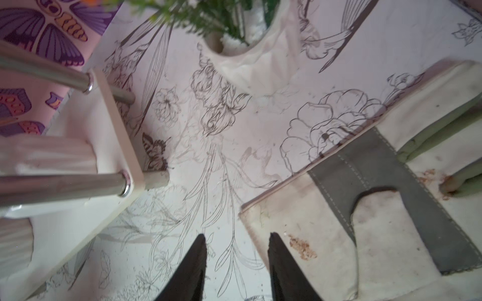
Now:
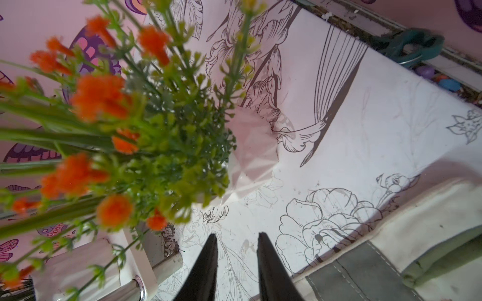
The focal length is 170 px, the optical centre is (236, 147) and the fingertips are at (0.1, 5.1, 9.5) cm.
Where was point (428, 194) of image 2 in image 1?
[433, 78]
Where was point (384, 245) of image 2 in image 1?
[386, 130]
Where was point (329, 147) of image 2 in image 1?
[350, 53]
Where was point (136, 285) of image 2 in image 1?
[121, 177]
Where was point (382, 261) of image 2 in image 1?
[383, 143]
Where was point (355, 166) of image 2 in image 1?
[370, 69]
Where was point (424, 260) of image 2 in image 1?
[419, 138]
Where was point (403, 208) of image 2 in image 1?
[409, 95]
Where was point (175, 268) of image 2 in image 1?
[161, 183]
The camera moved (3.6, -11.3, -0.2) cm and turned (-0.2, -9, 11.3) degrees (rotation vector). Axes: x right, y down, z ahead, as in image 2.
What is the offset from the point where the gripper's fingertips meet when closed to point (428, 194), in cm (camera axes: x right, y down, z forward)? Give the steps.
In image 1: (433, 78)
Lens distortion: small
Corrected for the turn = (433, 78) rotated by (0.2, 9, -11.3) degrees = (487, 12)
Parallax in y = 12 - 194 = -182 px
Pixels from centre = 12 - 147 = -135 px
Depth = (focal length * move down - pixels from centre * move ahead) / parallax = (170 * (-11.3) - (-135) * (-0.2)) / (-182) = (-1921 - 27) / (-182) = -1948 / (-182) = 10.7 cm
Right of the camera ~ 12.2 cm
Down from the camera ~ 2.8 cm
Offset = (right, down, depth) - fingertips = (12.2, 2.8, 10.7) - (0.1, 5.1, 9.5) = (12.1, -2.3, 1.2) cm
Between the fingers? no
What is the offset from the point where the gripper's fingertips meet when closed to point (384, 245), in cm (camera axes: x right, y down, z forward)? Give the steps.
In image 1: (386, 130)
Lens distortion: small
Corrected for the turn = (386, 130) rotated by (0.2, 9, -11.3) degrees = (434, 89)
Parallax in y = 89 - 245 = -156 px
Pixels from centre = 89 - 147 = -58 px
Depth = (focal length * move down - pixels from centre * move ahead) / parallax = (170 * (-11.3) - (-58) * (-0.2)) / (-156) = (-1921 - 11.6) / (-156) = -1932.6 / (-156) = 12.4 cm
Right of the camera ~ 10.9 cm
Down from the camera ~ 6.7 cm
Offset = (right, down, depth) - fingertips = (10.9, 6.7, 12.4) - (0.1, 5.1, 9.5) = (10.8, 1.6, 2.9) cm
Between the fingers? no
